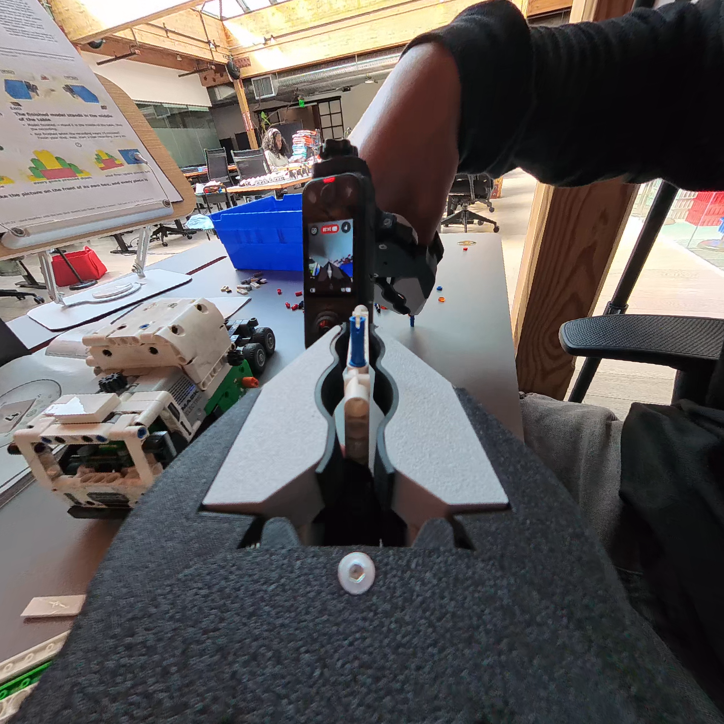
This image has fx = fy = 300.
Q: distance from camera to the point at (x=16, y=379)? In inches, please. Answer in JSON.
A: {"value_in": 12.4}
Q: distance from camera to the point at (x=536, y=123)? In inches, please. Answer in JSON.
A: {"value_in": 8.6}
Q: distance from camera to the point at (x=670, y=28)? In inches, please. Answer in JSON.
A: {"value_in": 8.1}
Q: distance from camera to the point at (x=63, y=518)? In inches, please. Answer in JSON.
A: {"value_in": 7.8}
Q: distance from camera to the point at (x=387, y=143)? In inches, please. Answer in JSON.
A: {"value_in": 7.8}
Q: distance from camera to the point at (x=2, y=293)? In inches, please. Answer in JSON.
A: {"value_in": 108.3}
